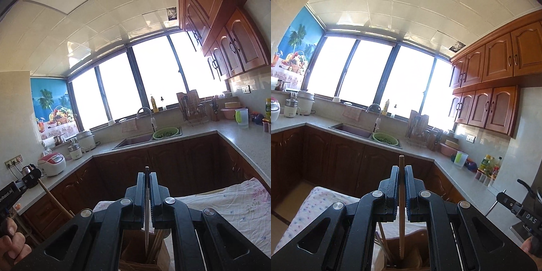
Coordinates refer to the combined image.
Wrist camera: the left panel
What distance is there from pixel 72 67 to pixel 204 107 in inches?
91.71

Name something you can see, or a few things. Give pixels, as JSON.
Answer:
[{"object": "floral cloth", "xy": [247, 208]}, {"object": "slim metal utensil", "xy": [147, 225]}, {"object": "wooden utensil holder", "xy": [128, 258]}]

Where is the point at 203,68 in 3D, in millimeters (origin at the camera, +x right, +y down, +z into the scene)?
(982, -1013, 1519)

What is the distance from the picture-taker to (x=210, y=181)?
1.16 meters

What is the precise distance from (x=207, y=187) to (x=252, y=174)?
902mm

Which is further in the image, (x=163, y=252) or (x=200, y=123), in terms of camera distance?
(x=200, y=123)

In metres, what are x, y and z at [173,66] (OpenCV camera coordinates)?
(0.542, -1.055, 1.669)

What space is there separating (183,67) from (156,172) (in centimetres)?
151.7

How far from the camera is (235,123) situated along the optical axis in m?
1.00

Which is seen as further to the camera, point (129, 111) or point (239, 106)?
point (129, 111)

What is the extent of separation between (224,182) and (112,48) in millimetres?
2450

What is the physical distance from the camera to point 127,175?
1.46 metres

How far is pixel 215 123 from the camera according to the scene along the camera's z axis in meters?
1.25

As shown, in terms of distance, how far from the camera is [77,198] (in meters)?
1.14

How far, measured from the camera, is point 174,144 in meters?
1.20

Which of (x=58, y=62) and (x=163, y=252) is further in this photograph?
(x=58, y=62)

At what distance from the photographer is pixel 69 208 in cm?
99.7

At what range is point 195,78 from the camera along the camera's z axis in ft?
5.27
